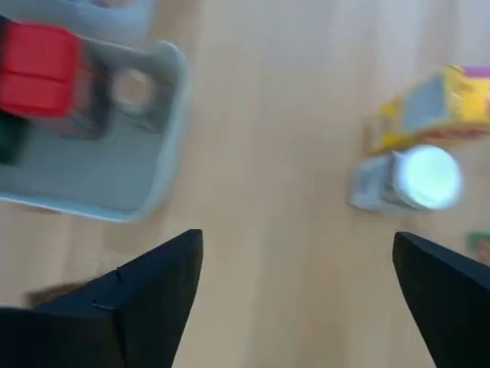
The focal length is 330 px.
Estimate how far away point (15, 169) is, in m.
0.30
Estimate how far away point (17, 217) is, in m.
0.29
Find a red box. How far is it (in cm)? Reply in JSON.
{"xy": [36, 70], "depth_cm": 22.9}
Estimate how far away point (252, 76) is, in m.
0.34
